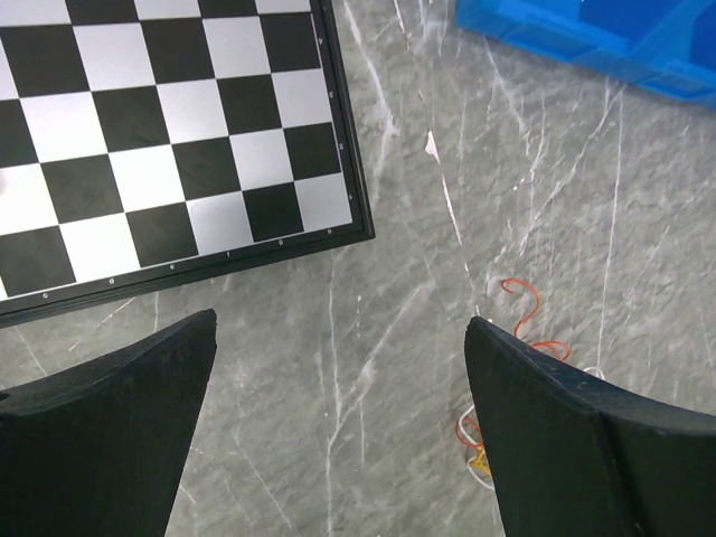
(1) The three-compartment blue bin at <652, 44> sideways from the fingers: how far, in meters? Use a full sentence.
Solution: Lining my fingers up with the three-compartment blue bin at <652, 44> takes a sideways move of 0.233 m right.
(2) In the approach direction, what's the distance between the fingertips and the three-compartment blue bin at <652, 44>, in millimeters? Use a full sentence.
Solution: Measured along the approach axis, the fingertips are short of the three-compartment blue bin at <652, 44> by 274 mm.
